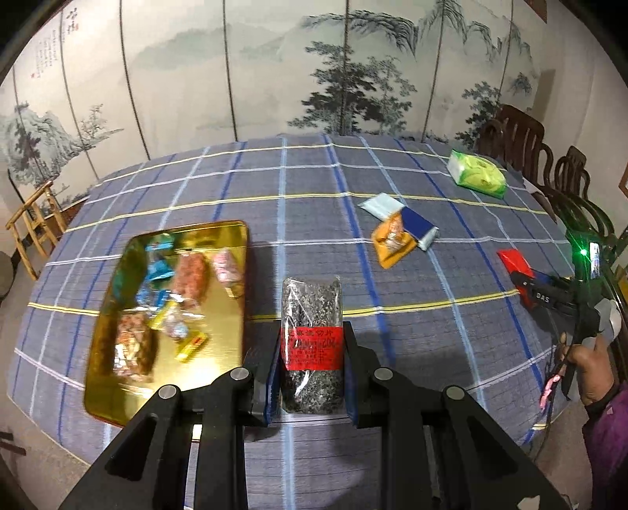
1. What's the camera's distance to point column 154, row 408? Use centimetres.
Roughly 5.3cm.
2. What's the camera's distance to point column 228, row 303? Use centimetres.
Roughly 26.0cm.
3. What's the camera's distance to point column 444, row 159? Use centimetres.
Roughly 53.8cm.
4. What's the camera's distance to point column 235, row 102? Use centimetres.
Roughly 85.4cm.
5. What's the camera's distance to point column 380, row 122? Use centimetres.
Roughly 100.6cm.
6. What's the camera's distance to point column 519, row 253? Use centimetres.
Roughly 30.6cm.
